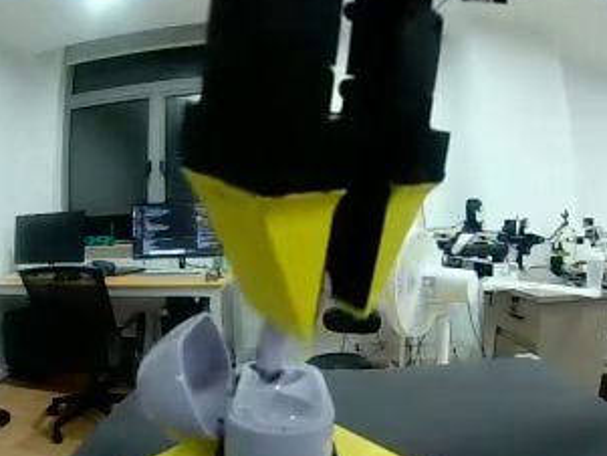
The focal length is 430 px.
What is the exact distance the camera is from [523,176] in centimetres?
259.8

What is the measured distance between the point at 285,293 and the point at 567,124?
326.4 cm

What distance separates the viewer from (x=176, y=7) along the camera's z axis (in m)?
2.523

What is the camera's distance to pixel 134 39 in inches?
112.71

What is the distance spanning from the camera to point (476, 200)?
81.06 inches

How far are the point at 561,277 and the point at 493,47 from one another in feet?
5.893

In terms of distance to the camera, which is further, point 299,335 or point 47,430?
point 47,430

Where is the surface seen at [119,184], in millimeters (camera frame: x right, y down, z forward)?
(-1378, -350, 2997)

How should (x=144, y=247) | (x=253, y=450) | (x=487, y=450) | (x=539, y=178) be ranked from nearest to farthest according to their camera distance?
(x=253, y=450) → (x=487, y=450) → (x=144, y=247) → (x=539, y=178)

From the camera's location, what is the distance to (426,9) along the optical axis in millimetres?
94

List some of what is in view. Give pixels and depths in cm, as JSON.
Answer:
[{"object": "earbud case", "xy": [273, 426], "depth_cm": 8.0}]

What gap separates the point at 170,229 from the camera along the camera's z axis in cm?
239.4

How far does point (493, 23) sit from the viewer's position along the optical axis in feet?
8.503

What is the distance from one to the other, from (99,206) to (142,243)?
35.85 inches

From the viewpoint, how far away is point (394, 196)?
0.093 meters

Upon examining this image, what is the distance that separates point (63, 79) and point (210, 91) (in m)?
3.633

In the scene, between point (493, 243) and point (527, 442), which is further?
point (493, 243)

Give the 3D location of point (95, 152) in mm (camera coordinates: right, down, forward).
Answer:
(-1602, -622, 3001)
